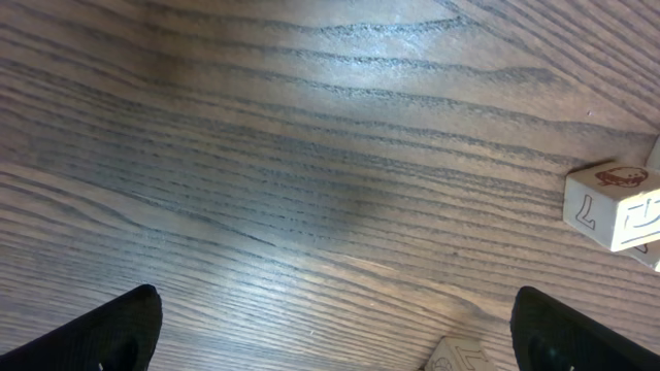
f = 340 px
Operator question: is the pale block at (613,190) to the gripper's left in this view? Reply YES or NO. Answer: NO
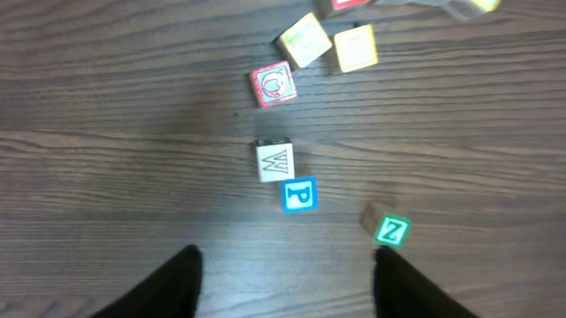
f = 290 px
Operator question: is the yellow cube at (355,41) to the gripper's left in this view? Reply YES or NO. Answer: NO
